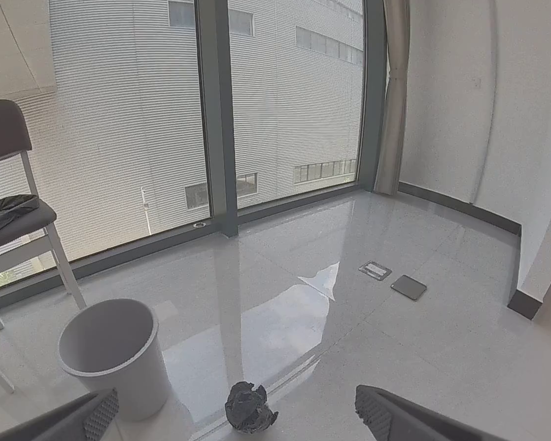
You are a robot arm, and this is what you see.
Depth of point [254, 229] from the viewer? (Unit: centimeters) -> About 146 centimeters from the camera.
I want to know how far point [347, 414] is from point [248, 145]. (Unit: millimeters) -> Straight line: 1347 millimeters.
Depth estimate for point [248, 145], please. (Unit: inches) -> It's roughly 58 inches from the lens.
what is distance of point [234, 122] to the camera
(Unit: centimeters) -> 136 centimeters from the camera.
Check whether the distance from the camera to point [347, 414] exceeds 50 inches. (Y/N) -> N.
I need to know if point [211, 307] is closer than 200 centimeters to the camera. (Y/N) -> Y.
